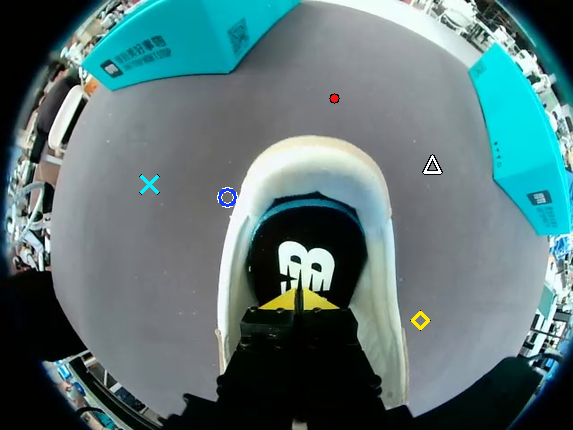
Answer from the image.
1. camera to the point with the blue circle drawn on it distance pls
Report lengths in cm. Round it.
Approximately 16 cm.
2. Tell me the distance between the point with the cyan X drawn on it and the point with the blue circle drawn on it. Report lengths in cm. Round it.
Approximately 11 cm.
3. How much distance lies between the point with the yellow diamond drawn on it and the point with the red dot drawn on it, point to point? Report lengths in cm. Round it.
Approximately 26 cm.
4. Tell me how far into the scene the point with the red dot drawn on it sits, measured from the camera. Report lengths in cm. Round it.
Approximately 17 cm.
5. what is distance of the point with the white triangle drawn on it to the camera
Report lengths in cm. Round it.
Approximately 17 cm.
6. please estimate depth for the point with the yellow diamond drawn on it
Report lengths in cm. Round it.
Approximately 16 cm.
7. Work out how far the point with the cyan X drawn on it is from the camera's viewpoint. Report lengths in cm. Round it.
Approximately 16 cm.
